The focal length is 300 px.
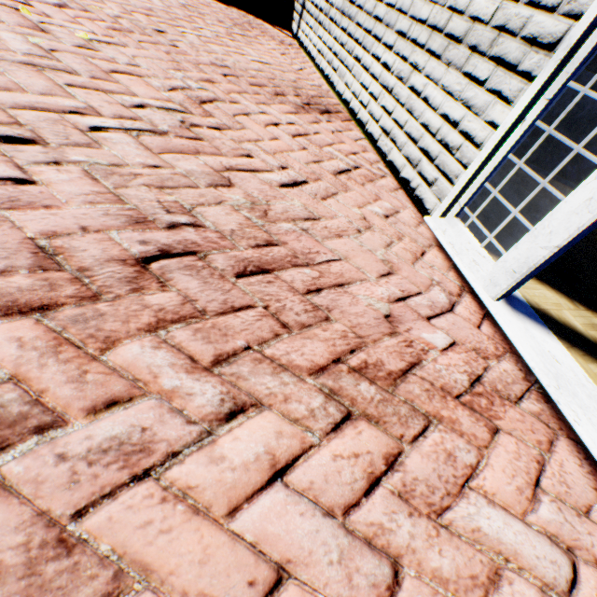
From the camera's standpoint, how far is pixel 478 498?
1.01m

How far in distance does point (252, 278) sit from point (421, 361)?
0.83 meters

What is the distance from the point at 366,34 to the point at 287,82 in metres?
0.89

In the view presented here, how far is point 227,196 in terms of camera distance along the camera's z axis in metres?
1.60

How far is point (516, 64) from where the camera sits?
5.10 feet

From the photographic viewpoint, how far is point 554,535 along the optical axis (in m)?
1.01

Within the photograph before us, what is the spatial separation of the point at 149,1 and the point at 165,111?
9.05 feet

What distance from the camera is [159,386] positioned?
2.94 ft

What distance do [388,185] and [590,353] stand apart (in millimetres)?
1689

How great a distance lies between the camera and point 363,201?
2.09 metres

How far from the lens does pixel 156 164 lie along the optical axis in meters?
1.56

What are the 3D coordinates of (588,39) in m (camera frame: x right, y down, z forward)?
(1.26, -1.13, 1.30)

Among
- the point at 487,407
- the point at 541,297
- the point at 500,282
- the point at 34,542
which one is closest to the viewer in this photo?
the point at 34,542

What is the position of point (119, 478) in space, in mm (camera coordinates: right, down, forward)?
(-439, 441, 733)

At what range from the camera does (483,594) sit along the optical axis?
835 millimetres

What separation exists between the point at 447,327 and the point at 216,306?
1.14 m

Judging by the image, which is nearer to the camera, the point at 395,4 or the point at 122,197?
the point at 122,197

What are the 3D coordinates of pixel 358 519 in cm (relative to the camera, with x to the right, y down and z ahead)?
(17, 63, 85)

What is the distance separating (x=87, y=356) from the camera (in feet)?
2.89

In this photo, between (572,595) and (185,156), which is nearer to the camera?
(572,595)

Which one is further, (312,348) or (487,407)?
(487,407)

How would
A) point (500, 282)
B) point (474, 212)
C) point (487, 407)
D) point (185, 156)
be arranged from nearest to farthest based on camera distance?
point (487, 407), point (500, 282), point (185, 156), point (474, 212)

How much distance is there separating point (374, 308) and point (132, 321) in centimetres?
102
